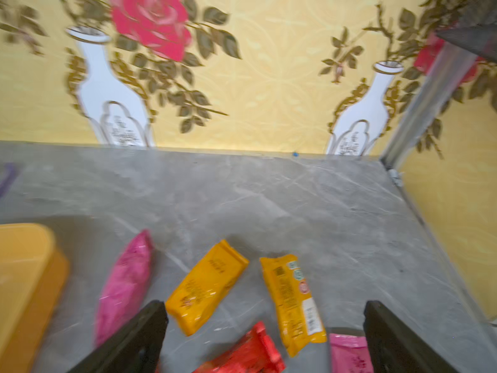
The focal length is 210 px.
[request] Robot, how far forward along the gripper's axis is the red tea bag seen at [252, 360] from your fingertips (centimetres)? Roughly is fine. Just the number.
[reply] 7
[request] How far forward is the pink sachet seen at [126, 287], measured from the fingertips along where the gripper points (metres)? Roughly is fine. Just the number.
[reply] 0.12
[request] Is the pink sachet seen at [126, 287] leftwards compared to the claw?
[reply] Yes
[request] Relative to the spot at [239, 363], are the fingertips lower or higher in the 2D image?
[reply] Higher
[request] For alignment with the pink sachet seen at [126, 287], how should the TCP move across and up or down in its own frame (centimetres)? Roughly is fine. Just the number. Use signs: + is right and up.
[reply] [-17, -13]
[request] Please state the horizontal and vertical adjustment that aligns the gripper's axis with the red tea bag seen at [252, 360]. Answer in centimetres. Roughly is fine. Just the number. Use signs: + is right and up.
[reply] [-1, -18]
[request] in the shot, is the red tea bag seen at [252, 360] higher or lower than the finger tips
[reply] Lower
